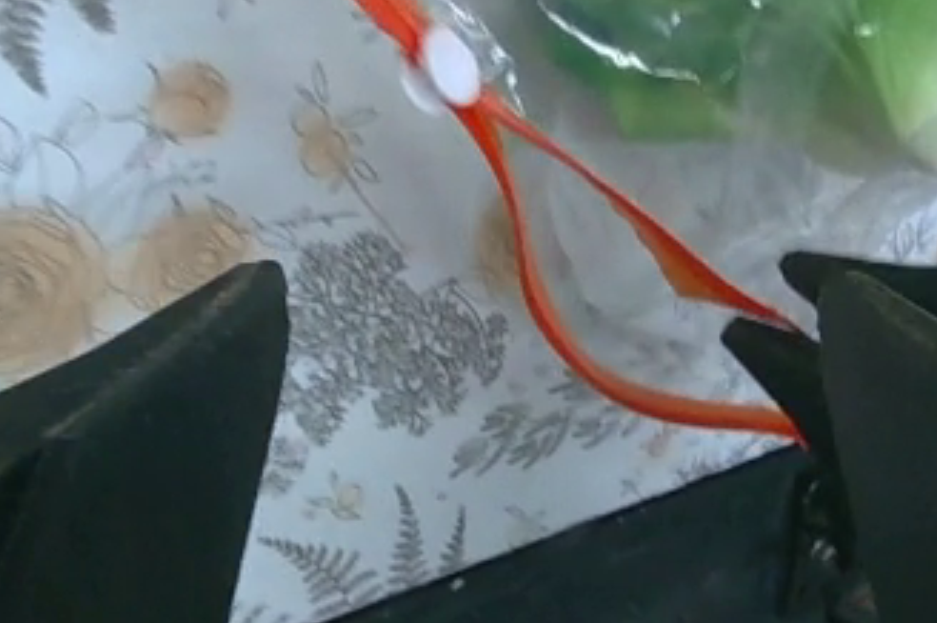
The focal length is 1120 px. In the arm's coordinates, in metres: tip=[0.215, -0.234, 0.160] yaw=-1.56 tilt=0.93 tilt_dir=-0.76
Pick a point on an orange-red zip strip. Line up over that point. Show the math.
Orange-red zip strip: at (744, 418)
Spot straight below the gripper: (125, 113)
Offset right in the picture ≈ 0.206 m
Offset up in the picture ≈ -0.143 m
Picture right, in the arm's axes = (cos(yaw), sin(yaw)) = (cos(-1.56), sin(-1.56)) = (0.011, -1.000)
Picture up, in the arm's axes = (-sin(yaw), cos(yaw)) = (1.000, 0.011)
Move = offset right × picture right + offset up × picture up = 0.206 × (0.011, -1.000) + (-0.143) × (1.000, 0.011) = (-0.141, -0.208) m
Goal = tip + move = (0.215, -0.234) + (-0.141, -0.208) = (0.074, -0.442) m
Distance to move = √((-0.141)² + (-0.208)²) = 0.251 m
Lined up before the move (within 0.02 m)? 0.251 ≥ 0.02, so no
